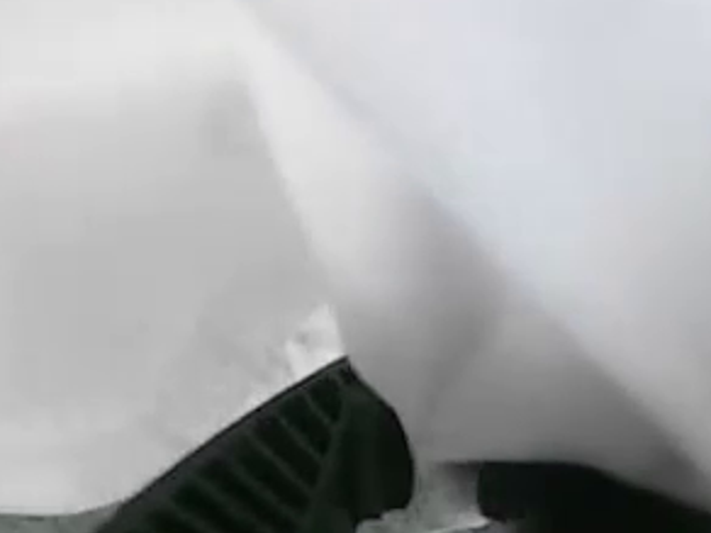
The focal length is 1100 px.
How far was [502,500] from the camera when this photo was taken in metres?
0.106

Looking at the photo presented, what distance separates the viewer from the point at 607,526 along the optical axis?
100mm

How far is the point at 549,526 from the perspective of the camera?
101 millimetres

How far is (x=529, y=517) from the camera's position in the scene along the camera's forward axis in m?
0.103
